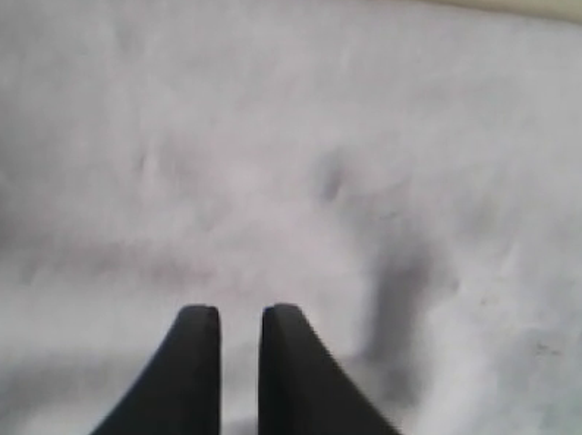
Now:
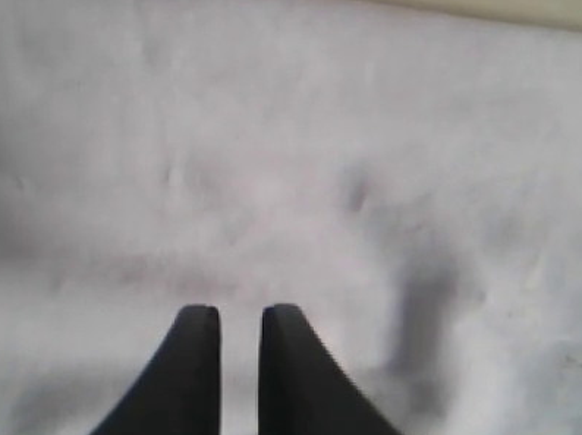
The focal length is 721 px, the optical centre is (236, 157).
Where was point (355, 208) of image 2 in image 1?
[330, 197]
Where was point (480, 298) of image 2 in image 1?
[453, 286]
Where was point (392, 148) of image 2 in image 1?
[367, 137]
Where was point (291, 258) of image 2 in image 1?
[265, 246]
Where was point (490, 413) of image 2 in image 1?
[462, 400]
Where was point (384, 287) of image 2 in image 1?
[359, 276]
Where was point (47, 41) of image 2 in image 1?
[19, 26]
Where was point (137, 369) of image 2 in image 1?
[110, 358]
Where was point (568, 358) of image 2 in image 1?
[539, 345]
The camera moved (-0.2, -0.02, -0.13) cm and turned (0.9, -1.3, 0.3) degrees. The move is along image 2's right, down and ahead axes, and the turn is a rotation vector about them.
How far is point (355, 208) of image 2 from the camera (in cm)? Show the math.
Match in image 1: (330, 197)
Lens distortion: small
With the camera's turn undone = (330, 197) rotated by (-0.9, 1.3, -0.3) degrees = (347, 208)
Disparity in x = 347 − 355 = -8 px, too small to triangulate
Depth ≈ 16.9 cm
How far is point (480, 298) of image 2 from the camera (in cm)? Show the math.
Match in image 1: (453, 286)
Lens distortion: small
With the camera's turn undone = (453, 286) rotated by (-0.9, 1.3, -0.3) degrees = (472, 297)
Disparity in x = 472 − 480 = -8 px, too small to triangulate
Depth ≈ 16.9 cm
